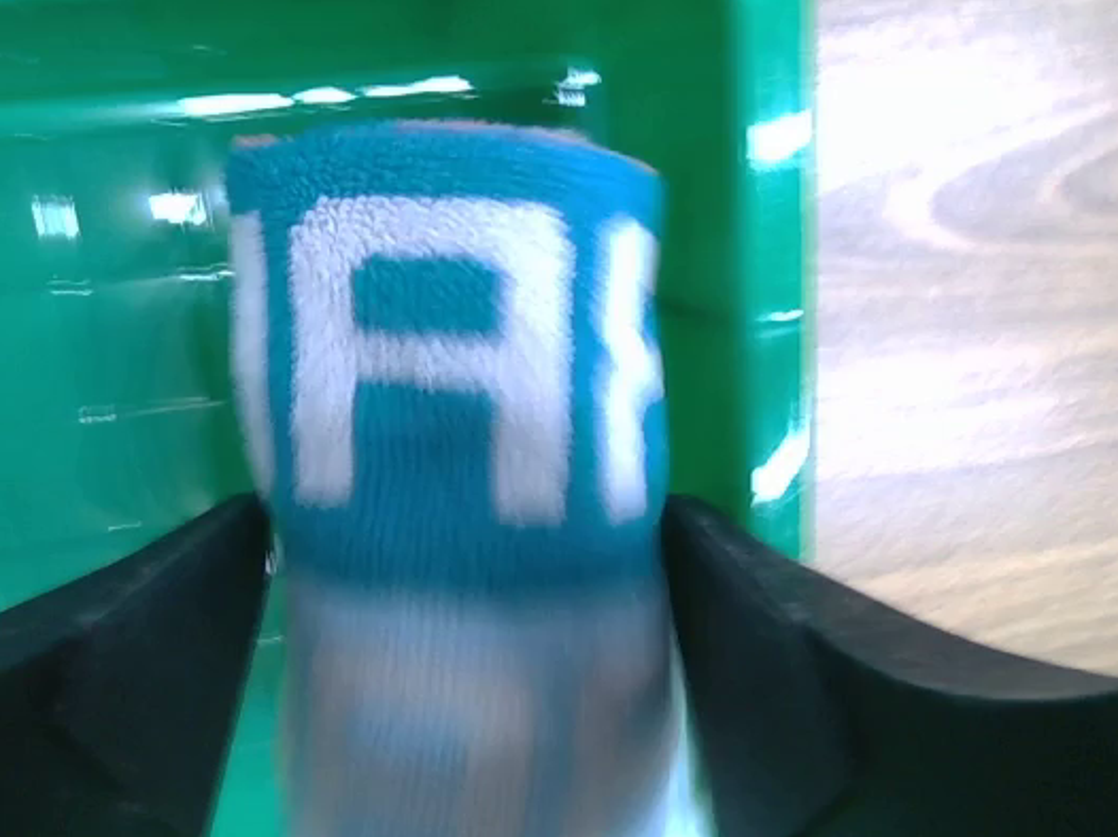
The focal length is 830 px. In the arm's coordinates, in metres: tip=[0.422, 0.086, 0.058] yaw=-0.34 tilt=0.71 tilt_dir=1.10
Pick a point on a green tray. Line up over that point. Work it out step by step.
Green tray: pixel (24, 215)
Spot straight below the gripper: (464, 508)
Gap right in the image: about -0.083 m
Gap up in the image: about 0.054 m
Image right, in the arm's axes = (cos(yaw), sin(yaw)) = (cos(-0.34), sin(-0.34)) = (0.943, -0.333)
Image up, in the arm's axes = (-sin(yaw), cos(yaw)) = (0.333, 0.943)
Move = gap right * image right + gap up * image up = -0.083 * (0.943, -0.333) + 0.054 * (0.333, 0.943) = (-0.060, 0.079) m
Goal = tip + move = (0.422, 0.086) + (-0.060, 0.079) = (0.362, 0.165) m
Length of the move = sqrt((-0.060)^2 + 0.079^2) = 0.099 m
Lined up before the move (within 0.02 m)? 0.099 >= 0.02, so no
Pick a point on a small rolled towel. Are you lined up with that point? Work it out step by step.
Small rolled towel: pixel (449, 385)
Spot straight below the gripper: (464, 508)
Gap right in the image: about -0.005 m
Gap up in the image: about 0.028 m
Image right, in the arm's axes = (cos(yaw), sin(yaw)) = (cos(-0.34), sin(-0.34)) = (0.943, -0.333)
Image up, in the arm's axes = (-sin(yaw), cos(yaw)) = (0.333, 0.943)
Move = gap right * image right + gap up * image up = -0.005 * (0.943, -0.333) + 0.028 * (0.333, 0.943) = (0.005, 0.028) m
Goal = tip + move = (0.422, 0.086) + (0.005, 0.028) = (0.427, 0.114) m
Length of the move = sqrt(0.005^2 + 0.028^2) = 0.028 m
Lined up (within 0.02 m)? 0.028 >= 0.02, so no
